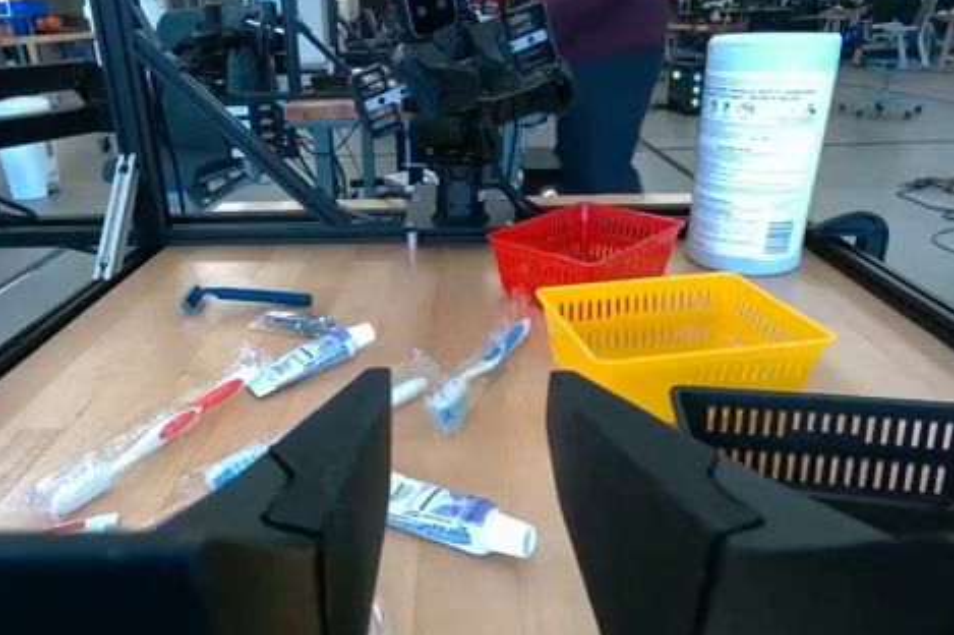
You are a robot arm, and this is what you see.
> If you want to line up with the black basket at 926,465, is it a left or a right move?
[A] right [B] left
A
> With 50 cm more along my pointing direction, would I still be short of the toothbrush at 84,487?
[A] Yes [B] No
B
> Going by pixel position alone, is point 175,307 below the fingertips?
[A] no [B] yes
A
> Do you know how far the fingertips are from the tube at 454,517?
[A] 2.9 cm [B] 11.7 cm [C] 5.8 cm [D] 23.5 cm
D
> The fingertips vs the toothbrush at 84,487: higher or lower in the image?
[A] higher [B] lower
A
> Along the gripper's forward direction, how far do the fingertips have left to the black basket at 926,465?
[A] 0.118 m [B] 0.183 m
B
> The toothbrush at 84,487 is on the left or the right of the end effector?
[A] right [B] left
B
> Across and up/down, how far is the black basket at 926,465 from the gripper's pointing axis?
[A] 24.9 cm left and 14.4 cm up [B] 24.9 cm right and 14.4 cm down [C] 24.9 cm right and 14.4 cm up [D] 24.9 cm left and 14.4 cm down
B
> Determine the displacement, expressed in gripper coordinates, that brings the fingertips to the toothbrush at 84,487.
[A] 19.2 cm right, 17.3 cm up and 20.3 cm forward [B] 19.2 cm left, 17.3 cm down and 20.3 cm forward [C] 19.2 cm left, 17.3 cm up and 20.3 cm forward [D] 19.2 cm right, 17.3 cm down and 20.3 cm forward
B
